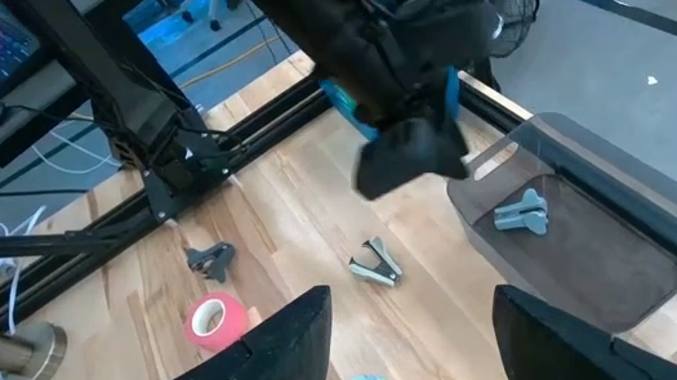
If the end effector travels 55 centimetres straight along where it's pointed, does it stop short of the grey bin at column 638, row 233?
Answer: No
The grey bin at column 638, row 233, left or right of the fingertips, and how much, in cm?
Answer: 23.6 centimetres right
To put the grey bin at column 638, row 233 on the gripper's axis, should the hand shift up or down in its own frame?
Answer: Down
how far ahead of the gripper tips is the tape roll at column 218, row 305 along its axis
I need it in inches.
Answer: 12.7 inches
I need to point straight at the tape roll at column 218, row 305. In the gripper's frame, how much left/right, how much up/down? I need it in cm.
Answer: 19.5 centimetres left and 19.2 centimetres down
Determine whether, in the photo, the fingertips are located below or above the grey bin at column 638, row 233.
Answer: Below
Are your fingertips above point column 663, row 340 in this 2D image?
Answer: Yes
